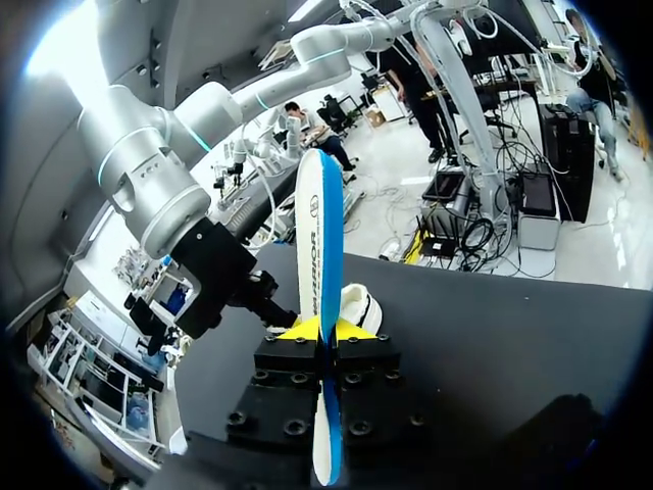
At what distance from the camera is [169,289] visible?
3.410 m

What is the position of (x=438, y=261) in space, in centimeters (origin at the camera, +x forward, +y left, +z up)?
(106.3, -59.5, -11.7)

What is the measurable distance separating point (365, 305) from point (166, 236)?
0.267 meters

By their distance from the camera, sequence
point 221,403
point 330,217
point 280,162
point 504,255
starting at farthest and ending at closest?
point 280,162
point 504,255
point 221,403
point 330,217

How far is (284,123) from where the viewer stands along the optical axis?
1.581m

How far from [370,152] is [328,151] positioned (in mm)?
736

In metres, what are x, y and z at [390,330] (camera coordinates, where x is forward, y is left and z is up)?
(0.290, -0.091, -0.133)

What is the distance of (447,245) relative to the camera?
3.528ft

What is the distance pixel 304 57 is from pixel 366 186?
6.655 feet

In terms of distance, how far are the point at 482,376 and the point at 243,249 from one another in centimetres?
31.3

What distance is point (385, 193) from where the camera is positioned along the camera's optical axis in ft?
6.730

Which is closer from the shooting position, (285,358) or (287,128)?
(285,358)

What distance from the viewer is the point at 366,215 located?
76.85 inches

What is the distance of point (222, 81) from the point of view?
10.899 feet

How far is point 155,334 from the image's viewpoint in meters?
2.224

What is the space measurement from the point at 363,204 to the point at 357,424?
7.038ft

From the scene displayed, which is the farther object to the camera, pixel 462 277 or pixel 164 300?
pixel 164 300

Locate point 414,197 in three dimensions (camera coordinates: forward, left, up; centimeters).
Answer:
(173.2, -74.0, 36.9)

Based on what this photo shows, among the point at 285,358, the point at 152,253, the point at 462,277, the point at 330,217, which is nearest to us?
the point at 285,358

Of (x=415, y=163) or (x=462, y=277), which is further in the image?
(x=415, y=163)

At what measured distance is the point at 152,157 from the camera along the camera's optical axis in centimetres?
15.3

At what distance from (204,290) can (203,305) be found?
0.015 m

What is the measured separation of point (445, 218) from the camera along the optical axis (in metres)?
1.024
